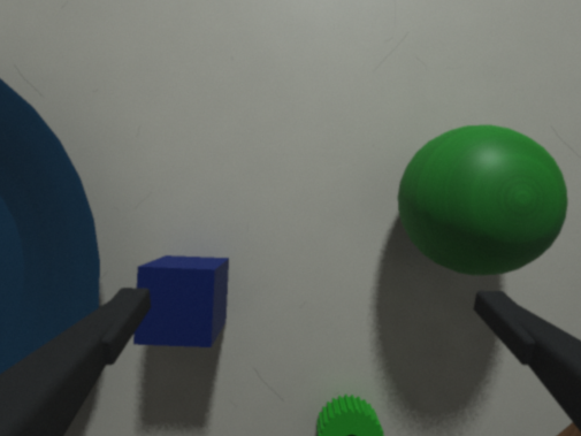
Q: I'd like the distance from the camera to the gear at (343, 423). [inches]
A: 7.1 inches
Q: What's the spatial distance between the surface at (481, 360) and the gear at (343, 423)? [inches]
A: 3.2 inches
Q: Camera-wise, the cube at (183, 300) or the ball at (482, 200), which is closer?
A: The ball
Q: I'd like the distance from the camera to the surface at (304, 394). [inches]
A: 7.6 inches
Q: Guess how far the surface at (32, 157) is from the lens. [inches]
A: 6.9 inches
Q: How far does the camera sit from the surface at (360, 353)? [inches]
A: 7.6 inches
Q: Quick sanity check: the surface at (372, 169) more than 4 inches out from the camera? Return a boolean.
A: True
